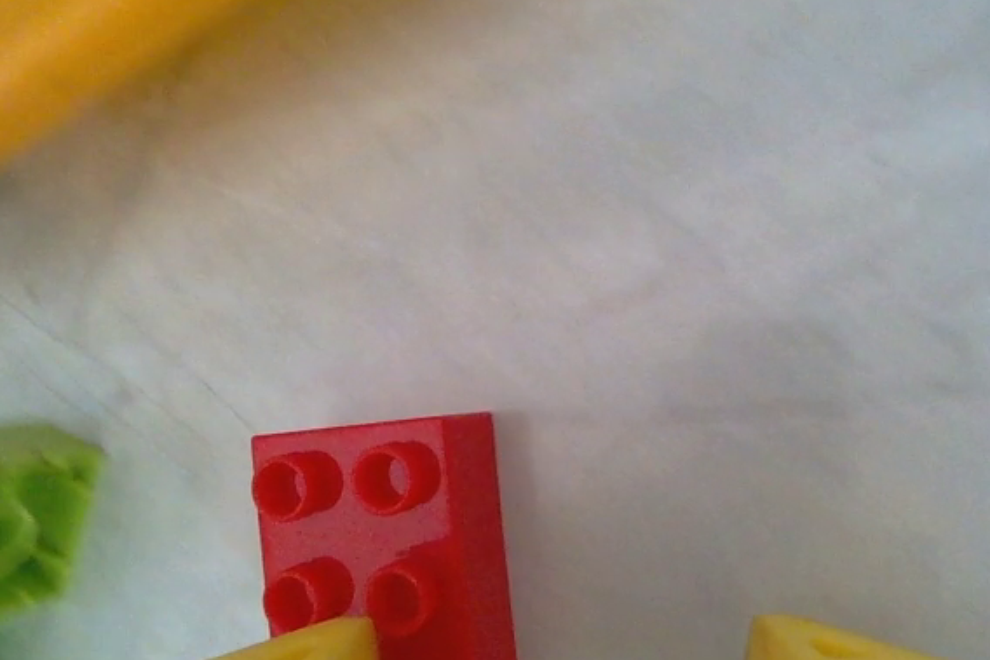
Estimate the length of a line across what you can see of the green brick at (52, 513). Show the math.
Physical span ≈ 3.4 cm
Endpoints: (52, 425), (52, 598)
Apparent span = 598 - 425 = 173 px
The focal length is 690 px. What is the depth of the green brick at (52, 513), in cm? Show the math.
Depth = focal length * physical span / apparent span = 690 * 3.4 / 173 = 13.6 cm
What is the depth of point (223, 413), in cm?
12.5
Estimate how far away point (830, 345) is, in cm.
9.8
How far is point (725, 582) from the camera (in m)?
0.102
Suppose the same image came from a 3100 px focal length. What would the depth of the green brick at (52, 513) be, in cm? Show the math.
Depth = focal length * physical span / apparent span = 3100 * 3.4 / 173 = 60.9 cm
